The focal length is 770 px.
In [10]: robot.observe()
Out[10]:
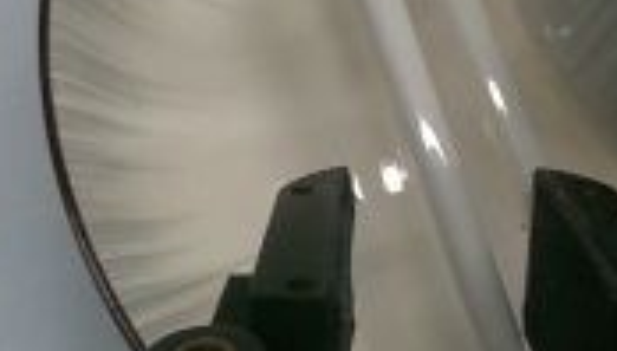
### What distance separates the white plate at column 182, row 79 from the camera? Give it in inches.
5.3

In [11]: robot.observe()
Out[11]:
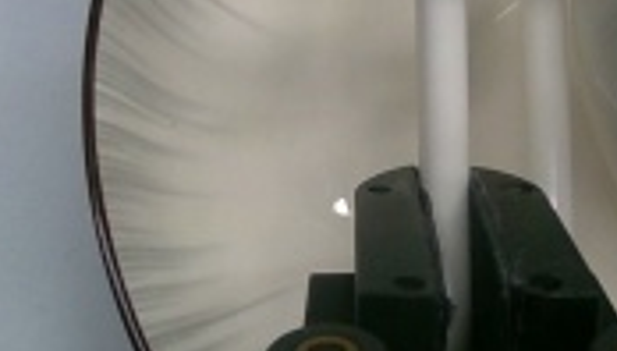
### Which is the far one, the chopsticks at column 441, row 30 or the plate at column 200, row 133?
plate

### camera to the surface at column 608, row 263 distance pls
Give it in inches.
5.3

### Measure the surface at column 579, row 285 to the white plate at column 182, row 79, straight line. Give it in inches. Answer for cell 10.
3.1

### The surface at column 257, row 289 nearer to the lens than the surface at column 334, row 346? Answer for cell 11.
no

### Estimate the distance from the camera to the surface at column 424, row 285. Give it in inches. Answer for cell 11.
3.1

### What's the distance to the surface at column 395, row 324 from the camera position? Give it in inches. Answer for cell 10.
5.0

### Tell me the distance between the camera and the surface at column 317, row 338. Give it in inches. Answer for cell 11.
2.9

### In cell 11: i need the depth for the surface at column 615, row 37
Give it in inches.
3.7

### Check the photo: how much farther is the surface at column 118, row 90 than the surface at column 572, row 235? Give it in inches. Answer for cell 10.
1.6

